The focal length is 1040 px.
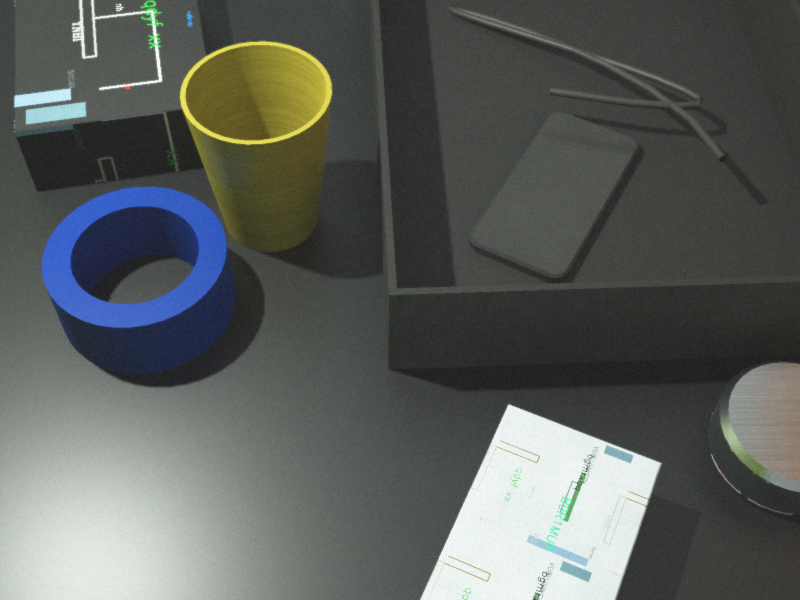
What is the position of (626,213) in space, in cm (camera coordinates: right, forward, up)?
(15.4, 71.1, 5.9)

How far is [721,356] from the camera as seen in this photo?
2.111 ft

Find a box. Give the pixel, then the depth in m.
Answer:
(104, 88), 0.698 m

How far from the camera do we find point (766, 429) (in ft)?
1.883

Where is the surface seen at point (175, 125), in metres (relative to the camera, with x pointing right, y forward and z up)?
(-0.150, 0.698, 0.117)

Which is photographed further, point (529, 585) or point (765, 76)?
point (765, 76)

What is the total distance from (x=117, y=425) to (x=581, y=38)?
0.466m

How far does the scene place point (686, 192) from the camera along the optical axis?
28.48 inches

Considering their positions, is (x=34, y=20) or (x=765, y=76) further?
(x=765, y=76)

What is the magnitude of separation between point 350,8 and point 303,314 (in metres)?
0.307

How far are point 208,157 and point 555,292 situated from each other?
21.9cm

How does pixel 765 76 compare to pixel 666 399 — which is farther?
pixel 765 76

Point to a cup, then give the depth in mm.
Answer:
(261,107), 677 mm

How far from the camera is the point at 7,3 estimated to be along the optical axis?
841 millimetres

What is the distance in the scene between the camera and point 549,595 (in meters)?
0.514

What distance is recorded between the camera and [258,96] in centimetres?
67.1

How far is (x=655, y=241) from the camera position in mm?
696

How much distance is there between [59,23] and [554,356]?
1.373ft

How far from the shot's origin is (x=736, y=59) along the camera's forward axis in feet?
2.652
